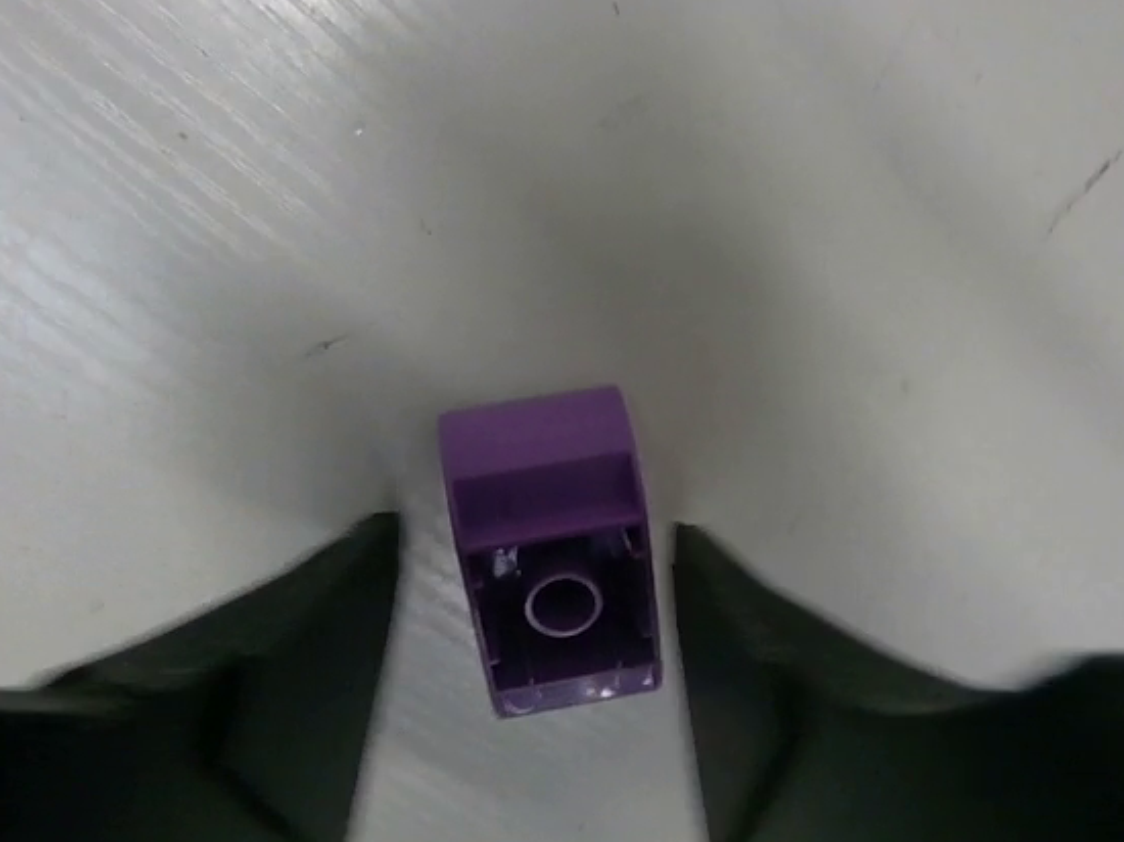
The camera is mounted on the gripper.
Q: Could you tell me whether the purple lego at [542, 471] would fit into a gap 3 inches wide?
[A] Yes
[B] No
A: [A] Yes
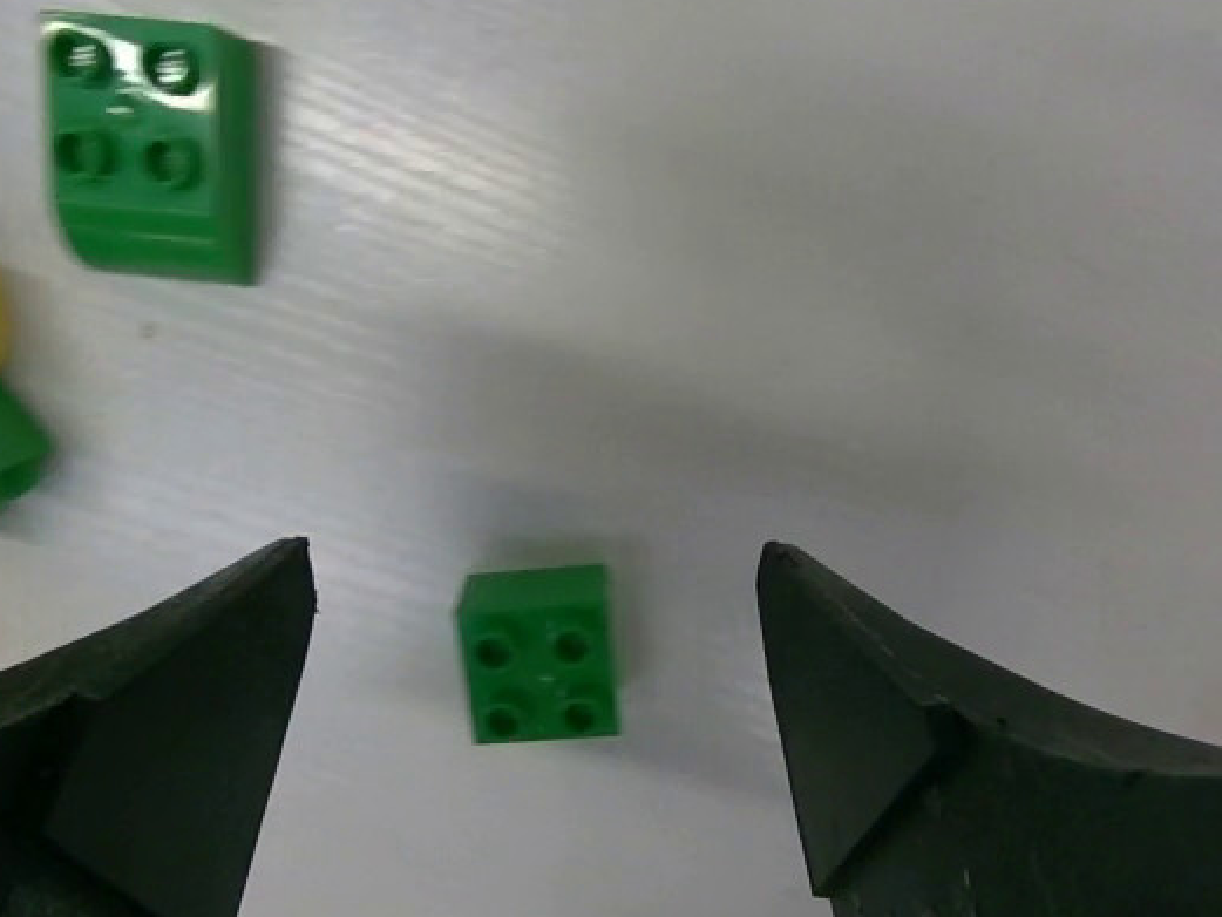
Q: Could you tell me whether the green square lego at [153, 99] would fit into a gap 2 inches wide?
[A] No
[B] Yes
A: [B] Yes
